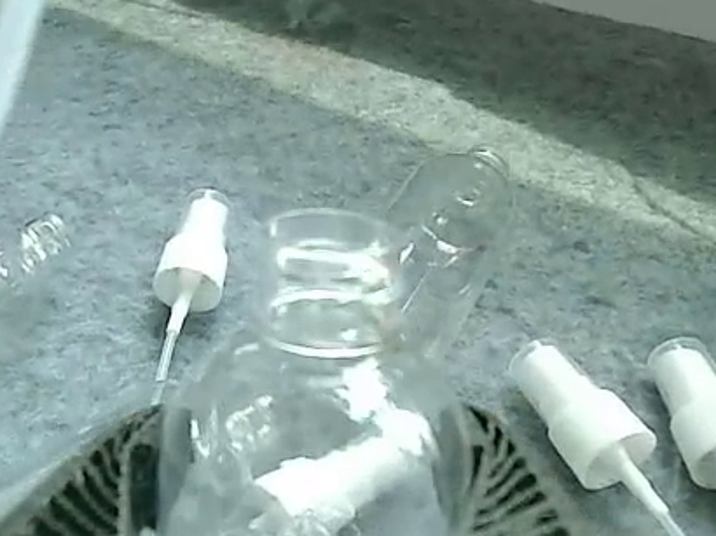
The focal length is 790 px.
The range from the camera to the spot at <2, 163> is 31.1 cm.
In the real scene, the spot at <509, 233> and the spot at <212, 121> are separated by 13.7 cm, point to point.
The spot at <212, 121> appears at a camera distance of 34.1 cm.
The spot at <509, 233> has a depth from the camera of 29.7 cm.
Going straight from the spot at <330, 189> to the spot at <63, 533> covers 23.3 cm.
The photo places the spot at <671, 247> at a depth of 29.7 cm.
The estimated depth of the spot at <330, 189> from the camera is 31.1 cm.
